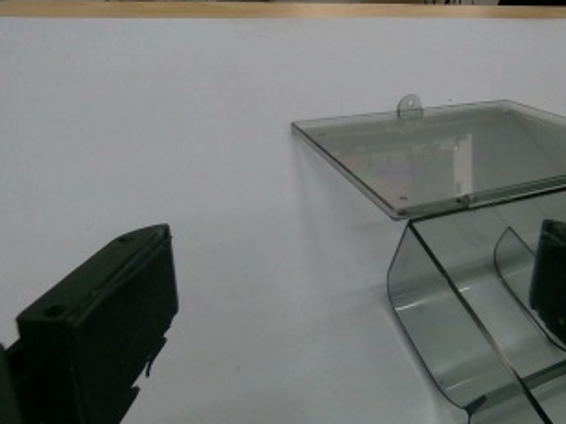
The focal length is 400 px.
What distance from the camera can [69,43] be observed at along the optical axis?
1.009ft

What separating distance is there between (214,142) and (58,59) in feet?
0.46

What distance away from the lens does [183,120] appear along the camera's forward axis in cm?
25.5

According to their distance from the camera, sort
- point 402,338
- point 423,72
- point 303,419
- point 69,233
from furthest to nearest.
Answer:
point 423,72 > point 69,233 > point 402,338 > point 303,419

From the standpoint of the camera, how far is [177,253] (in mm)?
185

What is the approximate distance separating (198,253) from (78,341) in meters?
0.12

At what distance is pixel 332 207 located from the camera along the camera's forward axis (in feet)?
0.70

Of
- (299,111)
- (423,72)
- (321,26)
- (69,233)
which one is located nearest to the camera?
(69,233)

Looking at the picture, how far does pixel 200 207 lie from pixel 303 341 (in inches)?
3.42

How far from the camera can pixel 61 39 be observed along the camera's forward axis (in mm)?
309

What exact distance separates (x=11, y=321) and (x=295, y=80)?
0.755 ft

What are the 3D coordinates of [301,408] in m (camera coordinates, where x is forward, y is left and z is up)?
(0.141, -0.007, -0.070)

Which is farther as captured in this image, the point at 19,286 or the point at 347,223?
the point at 347,223

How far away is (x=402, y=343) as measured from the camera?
160 mm

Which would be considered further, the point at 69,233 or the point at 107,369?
the point at 69,233

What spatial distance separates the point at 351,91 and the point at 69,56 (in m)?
0.20

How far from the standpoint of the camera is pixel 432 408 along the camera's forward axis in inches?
5.65

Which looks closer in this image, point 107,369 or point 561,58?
point 107,369

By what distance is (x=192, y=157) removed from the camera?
0.756ft

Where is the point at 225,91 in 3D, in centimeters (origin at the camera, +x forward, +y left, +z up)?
(28.2, 3.9, 8.4)

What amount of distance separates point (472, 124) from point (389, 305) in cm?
17.7

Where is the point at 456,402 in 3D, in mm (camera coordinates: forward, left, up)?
(144, -65, -72)

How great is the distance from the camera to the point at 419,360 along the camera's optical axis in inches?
6.13
